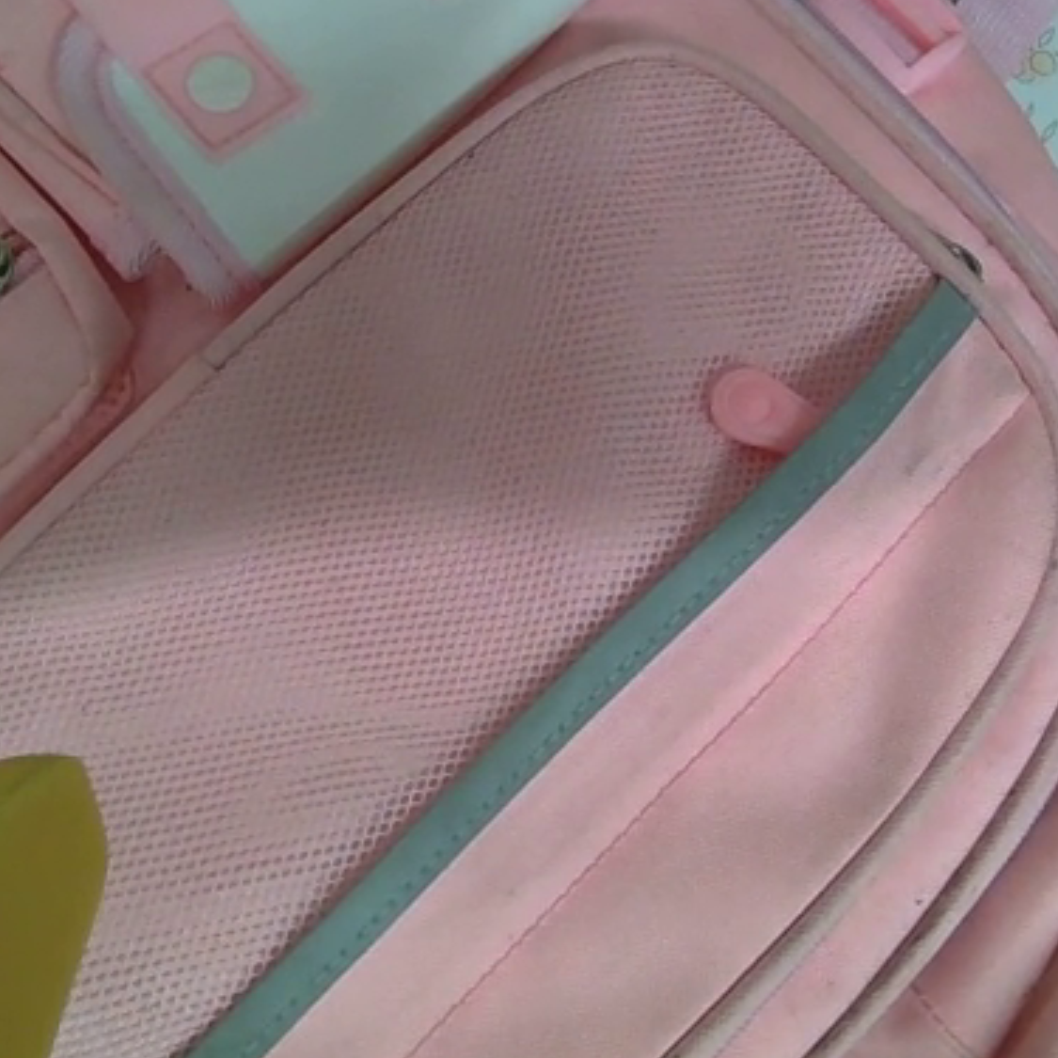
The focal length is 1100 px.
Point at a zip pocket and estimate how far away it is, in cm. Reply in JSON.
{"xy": [447, 472], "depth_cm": 20.4}
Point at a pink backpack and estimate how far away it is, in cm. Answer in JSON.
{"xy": [410, 325], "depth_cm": 21.2}
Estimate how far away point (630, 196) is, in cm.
21.6
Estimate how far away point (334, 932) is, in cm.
18.7
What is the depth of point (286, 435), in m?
0.206
